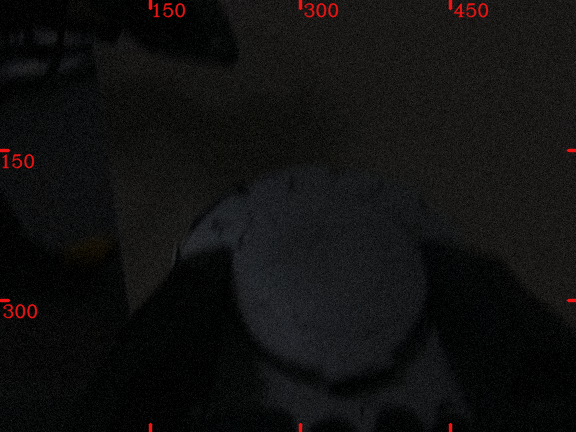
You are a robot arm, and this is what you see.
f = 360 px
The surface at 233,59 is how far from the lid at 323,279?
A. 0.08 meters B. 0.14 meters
A
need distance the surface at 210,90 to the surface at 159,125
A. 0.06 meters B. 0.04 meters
B
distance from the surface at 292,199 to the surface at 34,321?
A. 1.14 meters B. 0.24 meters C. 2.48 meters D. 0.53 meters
B
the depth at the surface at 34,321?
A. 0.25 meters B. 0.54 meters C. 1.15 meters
A
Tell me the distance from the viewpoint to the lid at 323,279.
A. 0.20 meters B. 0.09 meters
B
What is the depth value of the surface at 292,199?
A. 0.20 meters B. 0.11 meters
B
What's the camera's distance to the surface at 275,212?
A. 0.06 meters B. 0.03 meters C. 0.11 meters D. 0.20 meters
C
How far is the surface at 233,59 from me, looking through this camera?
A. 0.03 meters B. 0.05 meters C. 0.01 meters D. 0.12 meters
D
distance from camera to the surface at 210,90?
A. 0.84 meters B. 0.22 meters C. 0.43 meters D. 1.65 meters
B
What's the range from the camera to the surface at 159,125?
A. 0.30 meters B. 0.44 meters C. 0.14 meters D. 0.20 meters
D
